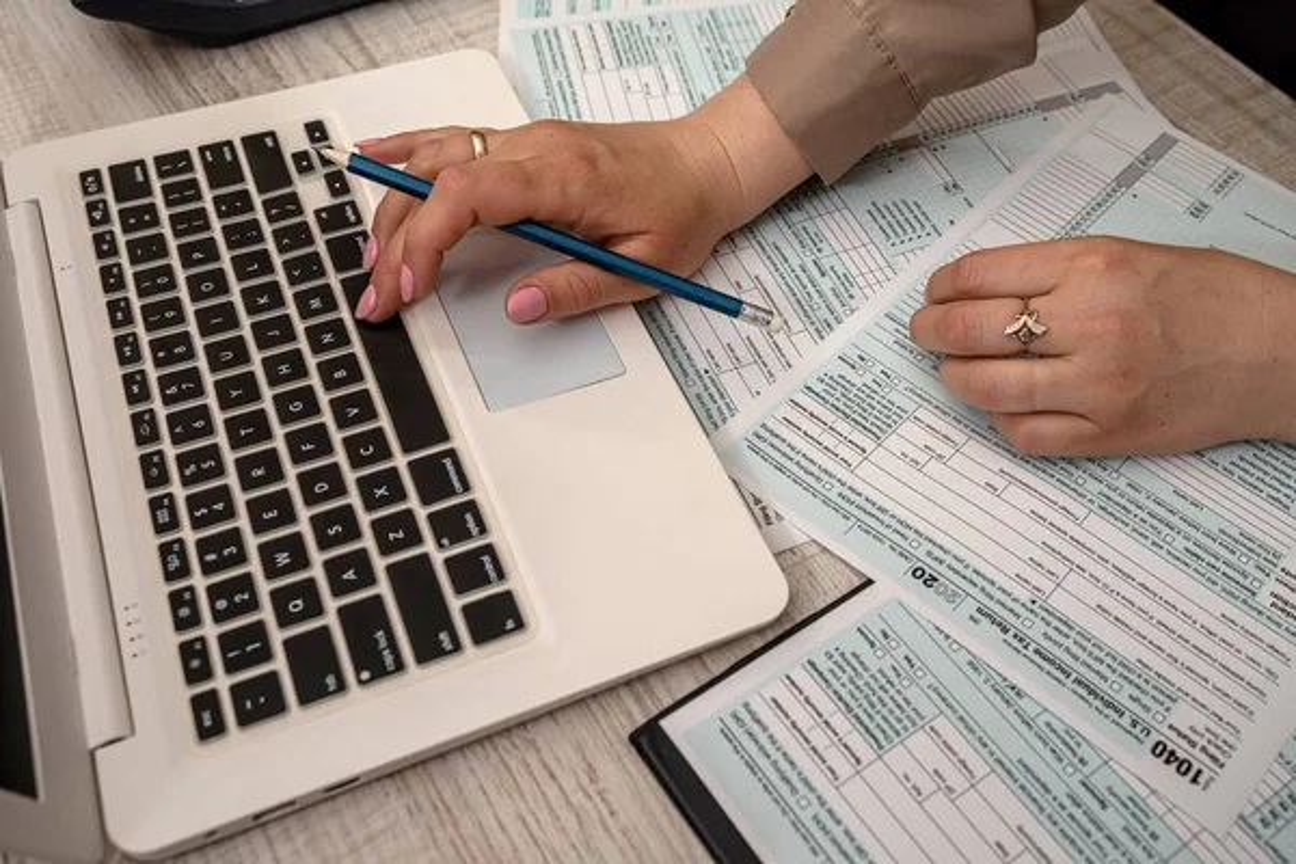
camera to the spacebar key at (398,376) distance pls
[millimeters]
652 millimeters
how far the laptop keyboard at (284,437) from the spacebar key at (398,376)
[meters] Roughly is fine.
0.05 meters
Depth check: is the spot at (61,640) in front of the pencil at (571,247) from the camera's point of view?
Yes
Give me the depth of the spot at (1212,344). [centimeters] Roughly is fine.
66 centimeters
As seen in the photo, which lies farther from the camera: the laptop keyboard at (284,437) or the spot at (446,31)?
The spot at (446,31)
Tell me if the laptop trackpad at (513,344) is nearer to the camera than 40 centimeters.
No
